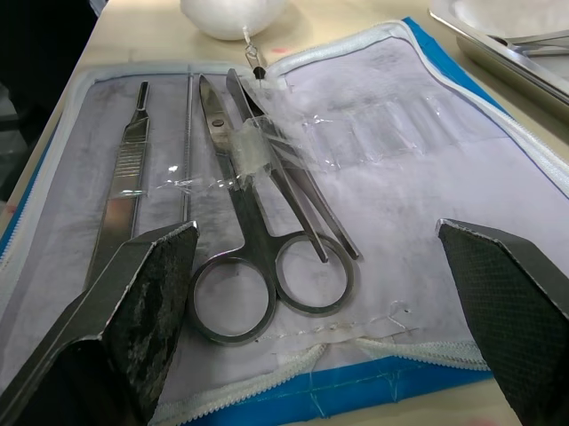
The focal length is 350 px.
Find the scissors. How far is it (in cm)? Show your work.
Pixel: (261, 250)
Edges: (189, 314), (311, 225)
Apparent size = sqrt((311 - 189)**2 + (314 - 225)**2) = 151 px
Physical size ~ 4.4 cm
Distance from the camera = focal length * physical size / apparent size = 350 * 4.4 / 151 = 10.2 cm
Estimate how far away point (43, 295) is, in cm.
9.3
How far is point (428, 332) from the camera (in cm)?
8.6
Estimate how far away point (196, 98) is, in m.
0.155
